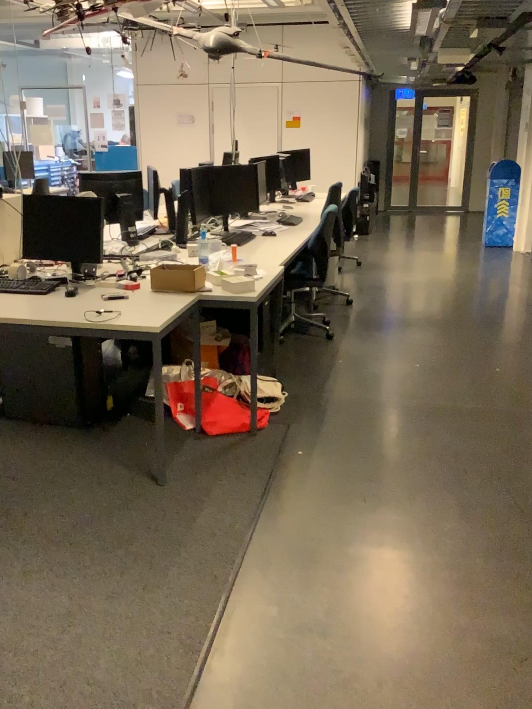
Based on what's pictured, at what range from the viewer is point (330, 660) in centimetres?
210

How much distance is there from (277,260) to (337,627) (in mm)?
2528

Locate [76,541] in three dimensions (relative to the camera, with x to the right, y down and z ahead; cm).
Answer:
(-72, 71, 268)

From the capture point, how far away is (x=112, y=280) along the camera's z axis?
3.66 metres

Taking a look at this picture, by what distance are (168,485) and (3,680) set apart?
1192 mm

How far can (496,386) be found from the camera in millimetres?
4291

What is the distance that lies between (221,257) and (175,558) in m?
2.02

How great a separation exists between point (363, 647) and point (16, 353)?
2.38m

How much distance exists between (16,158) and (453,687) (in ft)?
12.2

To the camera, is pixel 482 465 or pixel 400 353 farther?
pixel 400 353

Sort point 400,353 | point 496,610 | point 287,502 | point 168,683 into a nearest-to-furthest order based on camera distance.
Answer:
point 168,683, point 496,610, point 287,502, point 400,353

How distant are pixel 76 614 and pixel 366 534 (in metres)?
1.10

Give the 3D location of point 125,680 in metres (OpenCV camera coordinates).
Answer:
(-0.40, 0.92, 2.01)

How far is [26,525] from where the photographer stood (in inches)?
109

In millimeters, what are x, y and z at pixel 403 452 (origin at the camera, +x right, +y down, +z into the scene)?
(662, 470, 3434)

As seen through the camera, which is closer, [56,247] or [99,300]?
[99,300]

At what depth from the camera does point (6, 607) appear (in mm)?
2304

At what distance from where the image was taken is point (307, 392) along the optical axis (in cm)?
419

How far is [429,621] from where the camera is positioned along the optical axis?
226 centimetres

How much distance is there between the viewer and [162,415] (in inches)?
151

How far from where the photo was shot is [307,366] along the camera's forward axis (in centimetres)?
464

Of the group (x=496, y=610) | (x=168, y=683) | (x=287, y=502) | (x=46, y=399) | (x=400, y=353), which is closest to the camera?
(x=168, y=683)
